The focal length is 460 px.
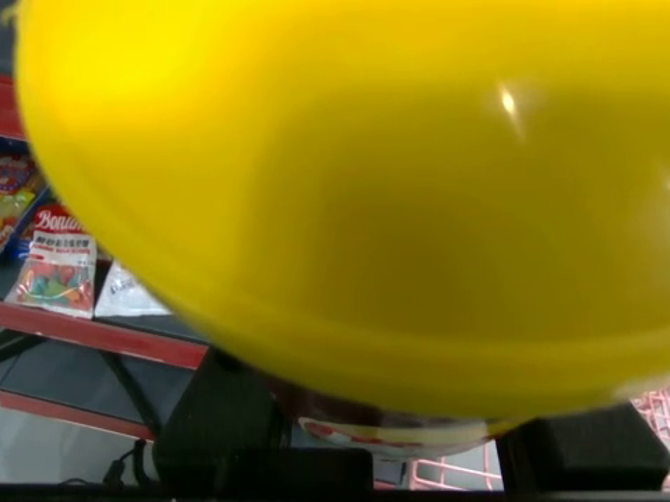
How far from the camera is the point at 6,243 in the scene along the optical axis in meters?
0.68

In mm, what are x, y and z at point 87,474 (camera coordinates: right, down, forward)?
(-546, 494, 1011)

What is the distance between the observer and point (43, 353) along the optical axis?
1025 millimetres

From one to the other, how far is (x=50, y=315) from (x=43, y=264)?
3.00 inches

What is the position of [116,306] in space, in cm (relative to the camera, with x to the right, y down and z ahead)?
(-30.8, 7.8, 64.9)

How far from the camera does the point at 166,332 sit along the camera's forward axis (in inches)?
25.33

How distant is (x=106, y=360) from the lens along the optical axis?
3.343 ft

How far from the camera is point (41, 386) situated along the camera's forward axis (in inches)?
39.06

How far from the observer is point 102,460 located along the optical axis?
998 mm

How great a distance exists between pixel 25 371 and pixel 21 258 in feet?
1.51

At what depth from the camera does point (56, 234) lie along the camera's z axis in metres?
0.68

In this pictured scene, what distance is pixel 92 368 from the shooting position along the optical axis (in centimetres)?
100.9

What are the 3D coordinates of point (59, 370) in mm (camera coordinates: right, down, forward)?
(-605, 262, 1009)

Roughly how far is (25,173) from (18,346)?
1.554 ft

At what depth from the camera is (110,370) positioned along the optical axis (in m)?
1.01

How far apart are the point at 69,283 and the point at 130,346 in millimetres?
125

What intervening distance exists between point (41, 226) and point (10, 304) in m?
0.12
